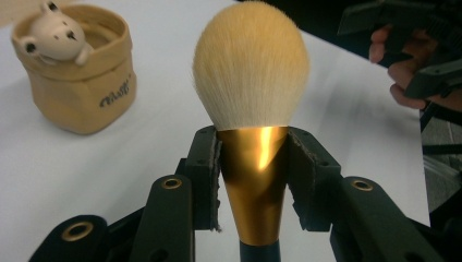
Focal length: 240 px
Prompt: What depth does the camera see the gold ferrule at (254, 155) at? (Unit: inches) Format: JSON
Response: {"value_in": 3.2}

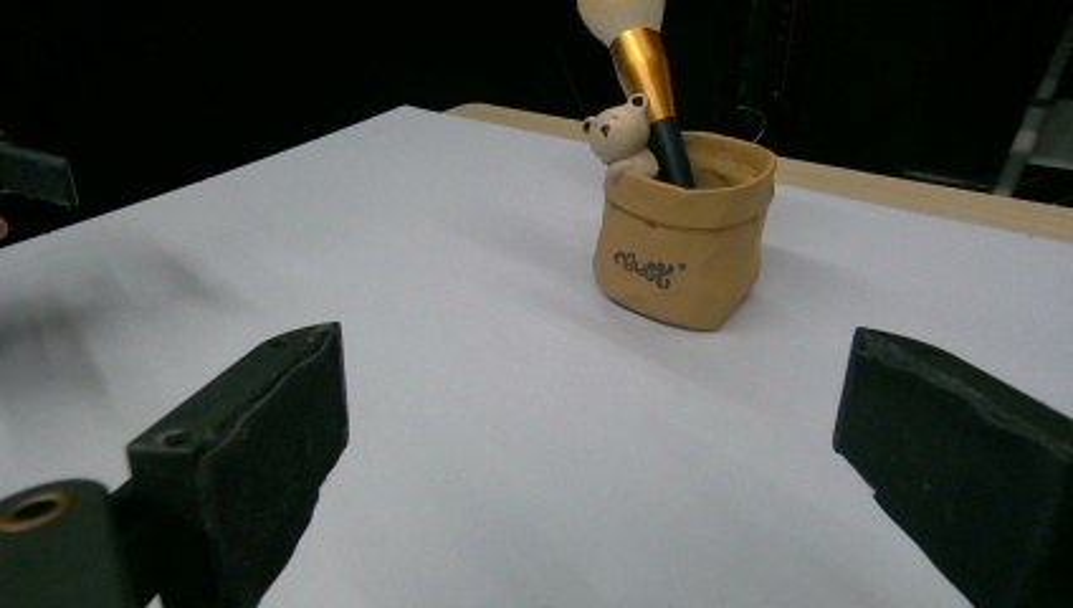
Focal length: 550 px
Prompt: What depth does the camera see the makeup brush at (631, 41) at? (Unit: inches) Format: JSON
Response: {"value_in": 10.6}

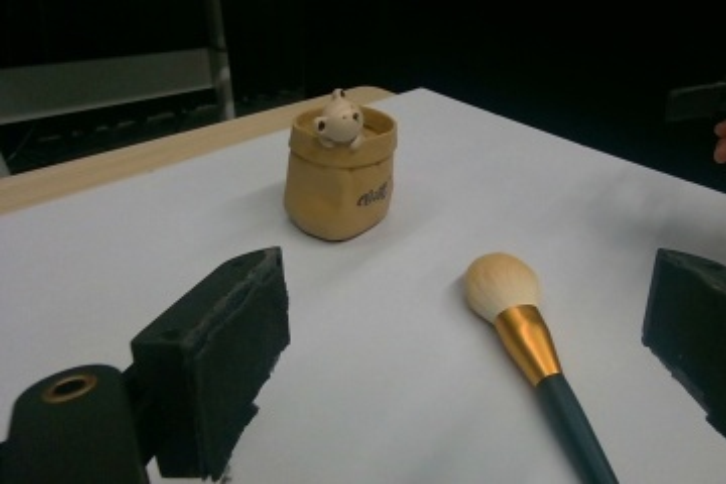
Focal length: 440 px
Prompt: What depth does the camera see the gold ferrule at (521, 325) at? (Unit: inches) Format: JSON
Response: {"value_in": 9.9}

